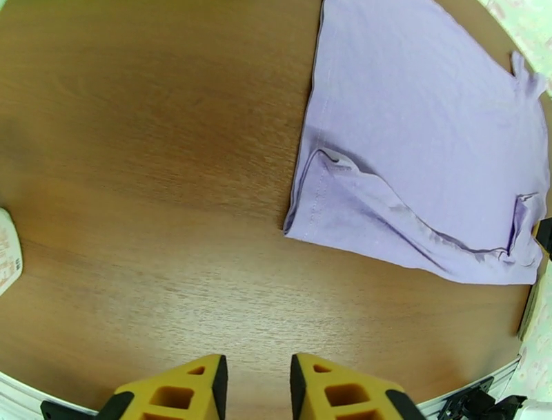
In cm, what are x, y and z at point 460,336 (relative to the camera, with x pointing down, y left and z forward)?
(17.1, -28.6, 31.4)

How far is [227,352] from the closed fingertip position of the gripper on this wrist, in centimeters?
16.0

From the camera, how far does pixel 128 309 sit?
0.680ft

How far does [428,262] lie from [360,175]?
13.0 cm

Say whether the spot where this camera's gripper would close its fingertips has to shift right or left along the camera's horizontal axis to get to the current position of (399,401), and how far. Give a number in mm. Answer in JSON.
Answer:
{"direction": "right", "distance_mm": 32}

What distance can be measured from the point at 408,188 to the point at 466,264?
147mm

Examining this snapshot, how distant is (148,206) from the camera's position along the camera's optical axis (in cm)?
20.3

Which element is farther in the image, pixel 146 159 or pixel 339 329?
pixel 339 329

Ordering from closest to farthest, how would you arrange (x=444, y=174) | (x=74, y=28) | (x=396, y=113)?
1. (x=74, y=28)
2. (x=396, y=113)
3. (x=444, y=174)

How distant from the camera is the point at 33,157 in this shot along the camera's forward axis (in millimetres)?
173

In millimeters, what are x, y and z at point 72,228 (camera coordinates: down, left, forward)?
(8, 148, 189)

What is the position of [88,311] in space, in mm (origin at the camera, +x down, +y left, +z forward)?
(78, 144, 199)

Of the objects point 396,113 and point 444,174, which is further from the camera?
point 444,174

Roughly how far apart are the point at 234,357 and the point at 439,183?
26.8cm

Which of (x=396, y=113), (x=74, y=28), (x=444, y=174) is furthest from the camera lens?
(x=444, y=174)

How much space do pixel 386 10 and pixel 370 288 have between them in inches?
11.62

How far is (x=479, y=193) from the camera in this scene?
28.6 cm

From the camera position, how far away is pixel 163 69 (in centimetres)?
19.1

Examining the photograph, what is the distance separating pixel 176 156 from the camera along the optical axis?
203 millimetres

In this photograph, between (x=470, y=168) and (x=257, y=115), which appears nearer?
(x=257, y=115)

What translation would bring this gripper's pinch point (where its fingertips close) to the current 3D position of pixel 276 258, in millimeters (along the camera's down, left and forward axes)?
(-17, -8, 140)

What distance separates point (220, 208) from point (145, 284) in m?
0.08

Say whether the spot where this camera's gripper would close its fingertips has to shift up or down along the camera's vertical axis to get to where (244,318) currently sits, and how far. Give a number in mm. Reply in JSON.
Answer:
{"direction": "down", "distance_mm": 34}

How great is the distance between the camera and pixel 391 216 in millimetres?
251

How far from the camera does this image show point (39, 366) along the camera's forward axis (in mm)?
189

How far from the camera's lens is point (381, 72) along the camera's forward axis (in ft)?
0.77

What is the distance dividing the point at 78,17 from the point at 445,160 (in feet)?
1.28
